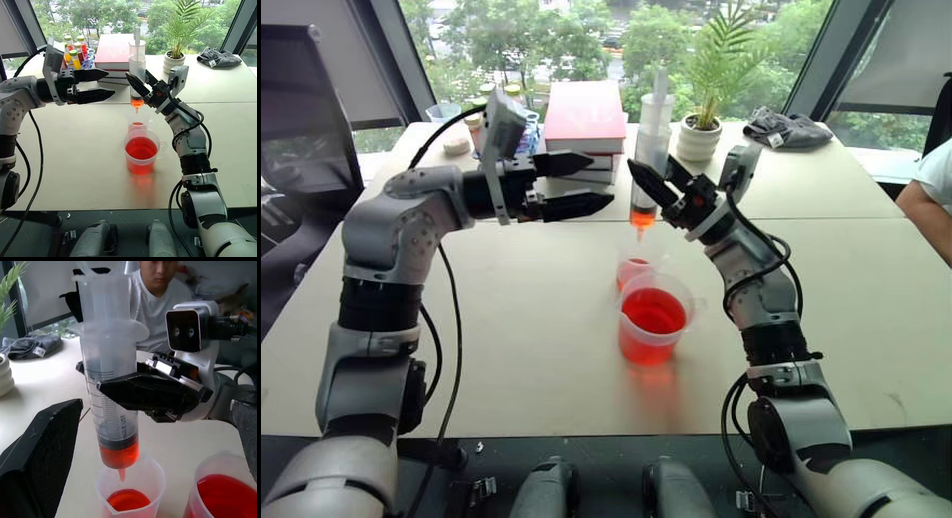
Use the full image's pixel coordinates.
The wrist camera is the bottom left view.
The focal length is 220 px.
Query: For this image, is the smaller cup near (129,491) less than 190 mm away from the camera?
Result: no
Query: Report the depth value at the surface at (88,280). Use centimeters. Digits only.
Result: 14.0
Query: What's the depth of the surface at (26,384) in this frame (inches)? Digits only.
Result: 21.4
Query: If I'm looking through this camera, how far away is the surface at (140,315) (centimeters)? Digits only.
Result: 98.9
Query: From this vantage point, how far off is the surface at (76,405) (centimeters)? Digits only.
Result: 9.7
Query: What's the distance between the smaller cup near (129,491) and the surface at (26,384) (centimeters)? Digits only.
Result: 39.4
